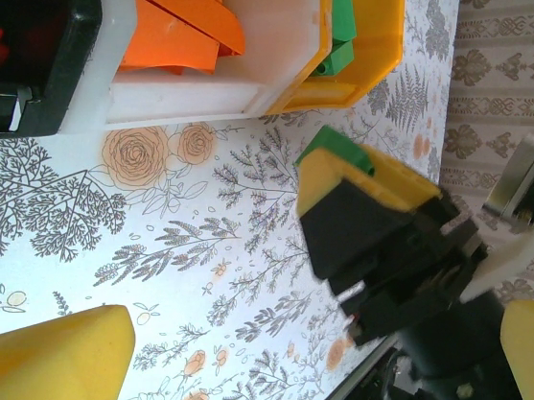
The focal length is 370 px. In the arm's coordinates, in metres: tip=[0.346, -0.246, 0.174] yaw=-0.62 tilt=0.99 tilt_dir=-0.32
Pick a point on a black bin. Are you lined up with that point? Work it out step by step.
Black bin: at (38, 38)
Going straight down, the gripper lands at: (50, 220)
Gap right in the picture ~ -0.014 m
Gap up in the picture ~ 0.076 m
Picture right, in the arm's axes = (cos(yaw), sin(yaw)) = (cos(-0.62), sin(-0.62)) = (0.814, -0.581)
Picture up, in the arm's axes = (-sin(yaw), cos(yaw)) = (0.581, 0.814)
Move = gap right * picture right + gap up * picture up = -0.014 * (0.814, -0.581) + 0.076 * (0.581, 0.814) = (0.033, 0.070) m
Goal = tip + move = (0.346, -0.246) + (0.033, 0.070) = (0.379, -0.176) m
Length of the move = sqrt(0.033**2 + 0.070**2) = 0.077 m
Lined up (within 0.02 m)? 0.077 >= 0.02, so no
